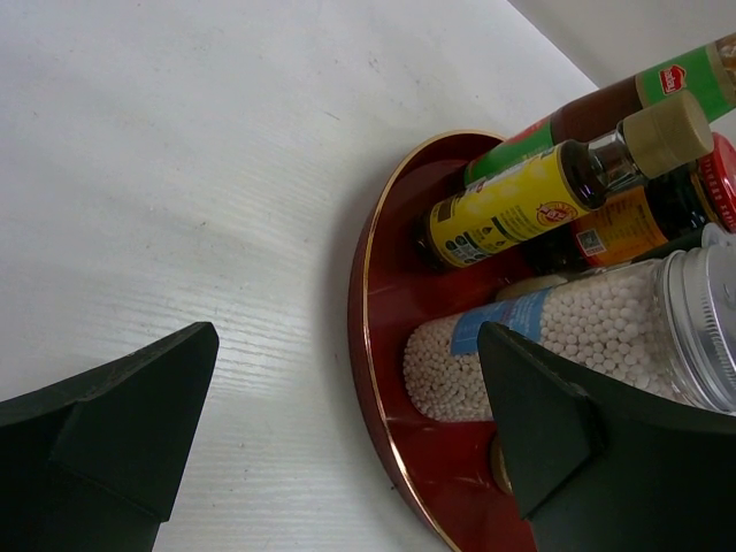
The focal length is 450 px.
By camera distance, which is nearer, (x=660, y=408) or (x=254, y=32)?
(x=660, y=408)

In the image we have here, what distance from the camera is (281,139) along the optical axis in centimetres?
24.9

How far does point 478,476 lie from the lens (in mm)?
268

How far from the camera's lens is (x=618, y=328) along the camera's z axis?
0.160 meters

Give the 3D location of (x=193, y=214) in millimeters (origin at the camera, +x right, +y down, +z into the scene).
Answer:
(-77, -31, 207)

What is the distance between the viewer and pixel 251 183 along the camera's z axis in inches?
9.05

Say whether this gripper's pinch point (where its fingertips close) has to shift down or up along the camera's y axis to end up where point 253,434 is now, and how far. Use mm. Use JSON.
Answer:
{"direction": "down", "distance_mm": 50}

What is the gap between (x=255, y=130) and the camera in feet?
0.788

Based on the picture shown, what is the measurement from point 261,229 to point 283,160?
1.78 inches

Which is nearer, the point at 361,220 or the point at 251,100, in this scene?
the point at 251,100

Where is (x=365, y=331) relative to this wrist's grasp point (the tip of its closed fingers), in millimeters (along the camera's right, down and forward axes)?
(7, 7, 66)

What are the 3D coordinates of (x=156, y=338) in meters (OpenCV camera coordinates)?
(-0.084, 0.023, 0.184)

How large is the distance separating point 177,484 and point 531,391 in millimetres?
96

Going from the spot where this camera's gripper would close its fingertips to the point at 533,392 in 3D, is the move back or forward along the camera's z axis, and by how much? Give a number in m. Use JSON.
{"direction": "back", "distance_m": 0.047}

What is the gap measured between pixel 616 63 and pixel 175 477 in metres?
0.668

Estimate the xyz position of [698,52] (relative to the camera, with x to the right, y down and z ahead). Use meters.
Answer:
(0.161, -0.109, 0.211)

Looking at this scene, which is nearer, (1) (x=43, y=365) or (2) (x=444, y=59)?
(1) (x=43, y=365)

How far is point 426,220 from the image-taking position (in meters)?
0.274

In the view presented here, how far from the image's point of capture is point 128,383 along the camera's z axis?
9.6 cm

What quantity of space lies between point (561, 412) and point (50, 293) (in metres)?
0.175

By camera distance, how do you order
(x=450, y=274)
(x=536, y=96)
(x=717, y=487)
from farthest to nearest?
1. (x=536, y=96)
2. (x=450, y=274)
3. (x=717, y=487)

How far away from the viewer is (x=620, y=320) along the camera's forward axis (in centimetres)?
16.0

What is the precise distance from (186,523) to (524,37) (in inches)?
20.94

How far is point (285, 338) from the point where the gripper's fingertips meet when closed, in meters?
0.076

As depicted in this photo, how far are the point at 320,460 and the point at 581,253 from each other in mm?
236

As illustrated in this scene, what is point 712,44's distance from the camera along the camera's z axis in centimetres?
20.8

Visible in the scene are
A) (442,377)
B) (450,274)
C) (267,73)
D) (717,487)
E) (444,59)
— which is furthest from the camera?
(444,59)
